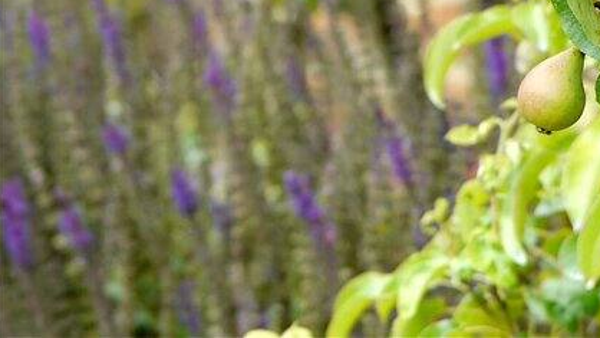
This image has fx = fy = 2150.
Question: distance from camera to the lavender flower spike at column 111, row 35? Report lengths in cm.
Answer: About 268.7cm.

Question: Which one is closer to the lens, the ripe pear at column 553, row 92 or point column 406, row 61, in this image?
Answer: The ripe pear at column 553, row 92 is nearer the lens.

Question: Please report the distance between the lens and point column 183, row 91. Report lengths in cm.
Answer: About 277.4cm.

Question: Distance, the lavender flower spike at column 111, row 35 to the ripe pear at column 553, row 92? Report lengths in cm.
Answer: Estimated: 144.1cm.

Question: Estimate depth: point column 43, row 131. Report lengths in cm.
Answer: Its depth is about 268.3cm.

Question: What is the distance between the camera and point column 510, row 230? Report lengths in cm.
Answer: Approximately 153.9cm.

